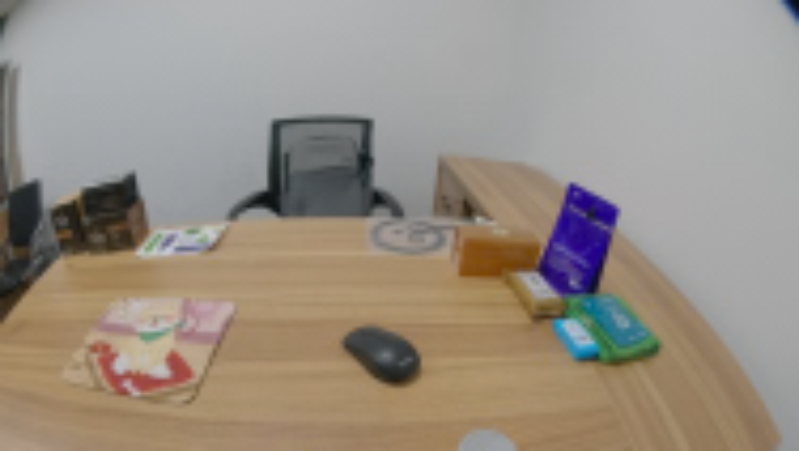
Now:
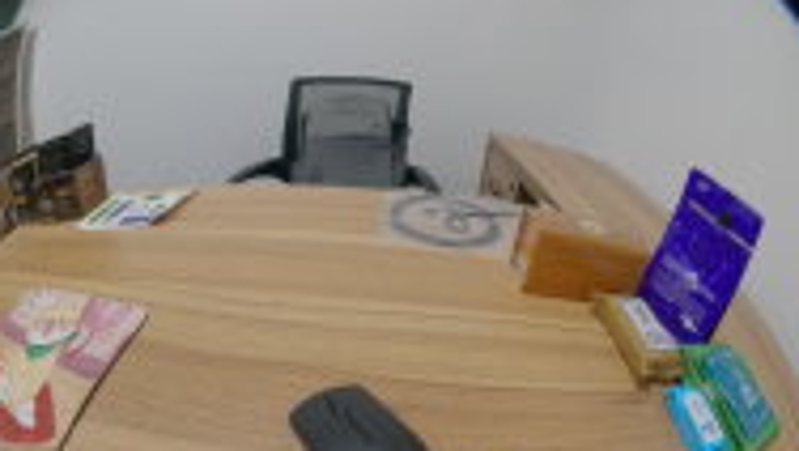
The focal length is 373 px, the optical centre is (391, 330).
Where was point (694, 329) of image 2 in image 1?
[578, 286]
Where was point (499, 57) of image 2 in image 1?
[445, 84]
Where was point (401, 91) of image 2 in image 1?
[365, 126]
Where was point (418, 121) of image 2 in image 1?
[379, 148]
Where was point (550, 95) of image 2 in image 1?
[491, 113]
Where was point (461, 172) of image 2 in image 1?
[419, 188]
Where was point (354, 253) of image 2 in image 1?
[355, 262]
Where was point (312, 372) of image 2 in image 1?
[347, 323]
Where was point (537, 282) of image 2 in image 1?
[467, 269]
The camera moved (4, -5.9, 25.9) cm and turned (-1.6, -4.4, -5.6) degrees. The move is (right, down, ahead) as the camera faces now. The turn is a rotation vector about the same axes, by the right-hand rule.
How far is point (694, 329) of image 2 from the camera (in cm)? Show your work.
Same point in image 1: (578, 286)
Lens distortion: too large to triangulate
Depth ≈ 32.2 cm
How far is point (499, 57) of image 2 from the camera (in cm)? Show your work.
Same point in image 1: (445, 84)
Lens distortion: too large to triangulate
Depth ≈ 121.3 cm
